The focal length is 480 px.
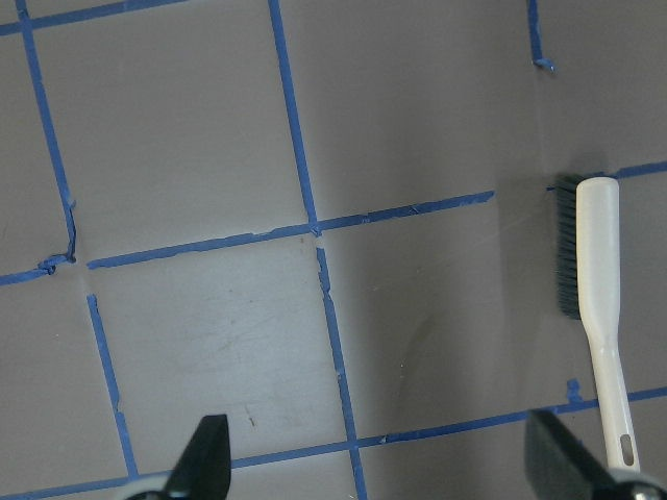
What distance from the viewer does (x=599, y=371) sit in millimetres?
477

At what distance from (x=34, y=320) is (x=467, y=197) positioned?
1.532 feet

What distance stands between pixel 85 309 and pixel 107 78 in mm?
236

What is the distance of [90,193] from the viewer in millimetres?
488

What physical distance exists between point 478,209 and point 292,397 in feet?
0.911

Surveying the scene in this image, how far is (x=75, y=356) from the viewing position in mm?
509

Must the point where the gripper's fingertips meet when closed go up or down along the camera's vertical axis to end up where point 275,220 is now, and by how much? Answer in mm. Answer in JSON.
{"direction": "up", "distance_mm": 88}

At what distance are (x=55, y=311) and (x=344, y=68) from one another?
389mm

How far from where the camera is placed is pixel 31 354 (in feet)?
1.668

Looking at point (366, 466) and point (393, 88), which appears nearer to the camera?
point (393, 88)

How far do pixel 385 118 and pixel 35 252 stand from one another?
0.382 metres

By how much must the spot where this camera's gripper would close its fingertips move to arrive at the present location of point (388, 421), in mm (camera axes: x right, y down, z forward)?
(42, 127, 359)

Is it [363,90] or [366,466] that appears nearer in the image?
[363,90]

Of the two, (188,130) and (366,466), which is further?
(366,466)

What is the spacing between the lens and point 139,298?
501mm

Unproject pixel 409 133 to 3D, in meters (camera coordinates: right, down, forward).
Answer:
(0.071, -0.115, 0.482)

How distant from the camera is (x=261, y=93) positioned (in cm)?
47.6

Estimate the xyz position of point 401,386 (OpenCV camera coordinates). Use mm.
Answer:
(68, 147, 515)

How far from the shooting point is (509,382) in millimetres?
515

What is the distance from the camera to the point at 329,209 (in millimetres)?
491

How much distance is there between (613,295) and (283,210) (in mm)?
331

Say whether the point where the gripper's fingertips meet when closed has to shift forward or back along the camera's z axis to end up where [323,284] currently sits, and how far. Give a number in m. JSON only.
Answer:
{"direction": "forward", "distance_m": 0.340}

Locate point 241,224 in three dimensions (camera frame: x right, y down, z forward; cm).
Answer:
(-9.9, -2.5, 49.2)

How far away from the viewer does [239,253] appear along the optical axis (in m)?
0.496

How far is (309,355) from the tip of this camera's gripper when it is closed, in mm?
356
